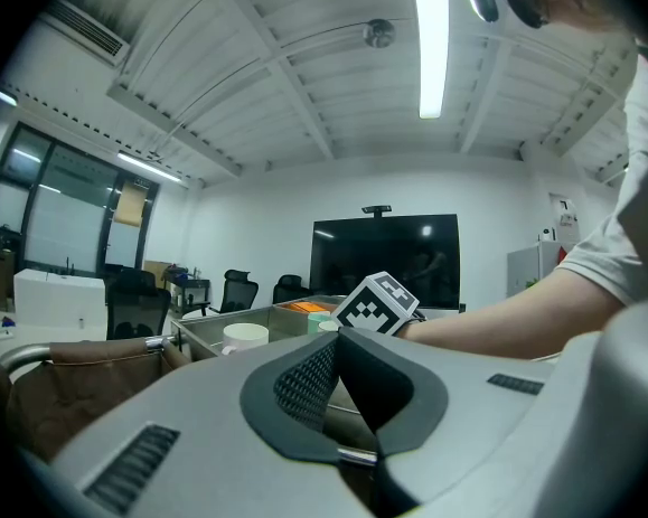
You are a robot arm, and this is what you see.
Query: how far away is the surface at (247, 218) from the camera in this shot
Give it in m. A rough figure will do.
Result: Estimated at 2.5 m.
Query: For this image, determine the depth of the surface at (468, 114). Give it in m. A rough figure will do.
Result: 1.0 m, roughly.
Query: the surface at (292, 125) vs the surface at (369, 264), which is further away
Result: the surface at (292, 125)
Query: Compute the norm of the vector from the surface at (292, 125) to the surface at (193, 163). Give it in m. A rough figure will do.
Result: approx 2.2 m
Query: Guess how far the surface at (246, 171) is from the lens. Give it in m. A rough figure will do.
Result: I'd estimate 2.7 m.
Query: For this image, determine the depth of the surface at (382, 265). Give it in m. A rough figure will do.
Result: Roughly 1.3 m from the viewpoint.
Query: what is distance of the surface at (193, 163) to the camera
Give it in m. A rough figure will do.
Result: Roughly 2.5 m from the viewpoint.
